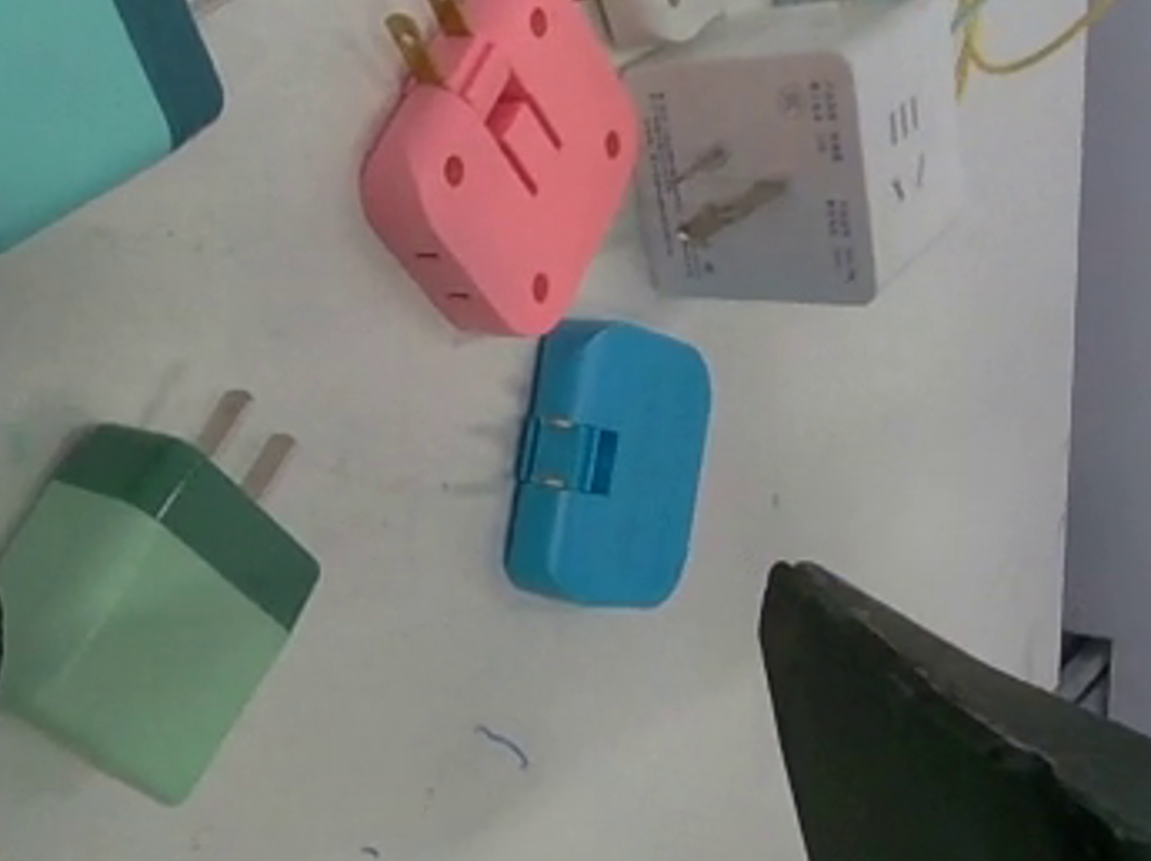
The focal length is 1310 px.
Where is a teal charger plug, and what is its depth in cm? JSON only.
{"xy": [8, 58], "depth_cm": 16.5}
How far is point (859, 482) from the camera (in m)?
0.435
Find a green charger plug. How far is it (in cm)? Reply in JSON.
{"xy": [155, 592], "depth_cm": 18.7}
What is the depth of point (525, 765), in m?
0.304
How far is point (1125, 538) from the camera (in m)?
0.671
